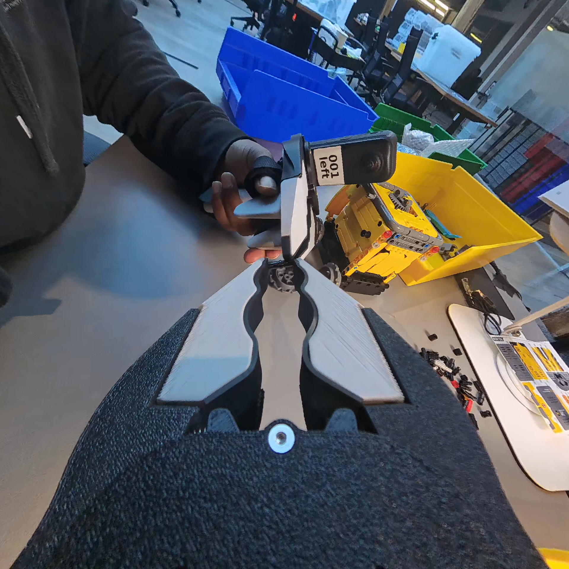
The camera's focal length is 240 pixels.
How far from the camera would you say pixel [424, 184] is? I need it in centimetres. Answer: 50.2 centimetres
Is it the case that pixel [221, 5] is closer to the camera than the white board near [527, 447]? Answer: no
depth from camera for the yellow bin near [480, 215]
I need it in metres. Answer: 0.490 metres
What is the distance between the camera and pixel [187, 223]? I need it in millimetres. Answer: 280 millimetres
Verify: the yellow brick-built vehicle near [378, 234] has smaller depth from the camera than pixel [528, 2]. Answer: yes
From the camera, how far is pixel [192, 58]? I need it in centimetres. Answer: 248.3 centimetres
